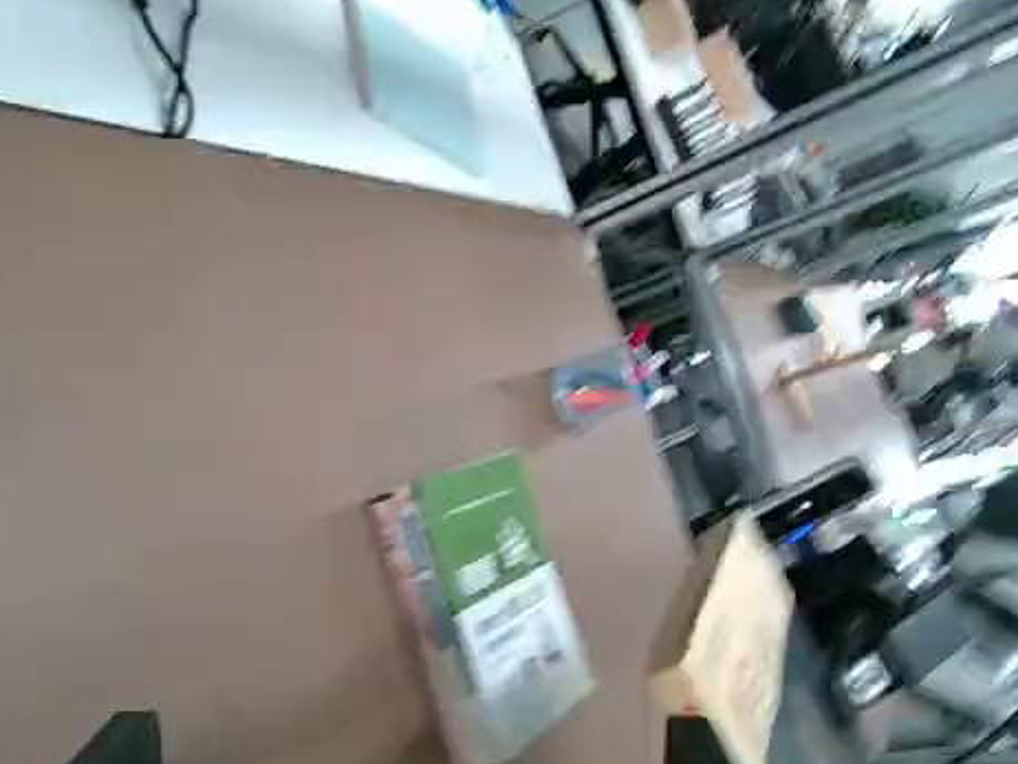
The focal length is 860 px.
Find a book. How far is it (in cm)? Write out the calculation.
Position in the image: (472, 569)
Opposite edges: (441, 471), (530, 743)
Apparent size = √((530 - 441)² + (743 - 471)²) = 286 px
True size ≈ 24.0 cm
Distance from the camera = focal length × true size / apparent size = 860 × 24.0 / 286 = 72.2 cm
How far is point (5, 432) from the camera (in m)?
0.465
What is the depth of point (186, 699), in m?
0.512
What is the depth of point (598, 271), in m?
1.292
